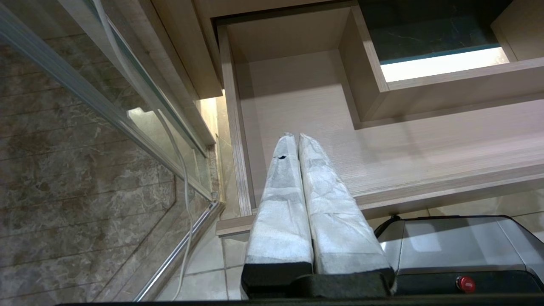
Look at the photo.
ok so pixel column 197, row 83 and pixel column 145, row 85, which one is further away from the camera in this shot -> pixel column 197, row 83
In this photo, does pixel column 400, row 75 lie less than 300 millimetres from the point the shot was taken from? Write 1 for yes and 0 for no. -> 0
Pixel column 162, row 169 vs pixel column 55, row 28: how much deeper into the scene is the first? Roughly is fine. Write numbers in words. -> five hundred seventy-four millimetres
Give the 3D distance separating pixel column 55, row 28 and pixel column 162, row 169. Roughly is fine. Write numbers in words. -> six hundred six millimetres
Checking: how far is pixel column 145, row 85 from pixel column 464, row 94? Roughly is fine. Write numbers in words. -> five hundred ninety-two millimetres
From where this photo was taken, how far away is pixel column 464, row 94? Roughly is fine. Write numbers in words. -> five hundred thirty-one millimetres
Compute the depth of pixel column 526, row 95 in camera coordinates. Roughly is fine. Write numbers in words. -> five hundred eighty millimetres
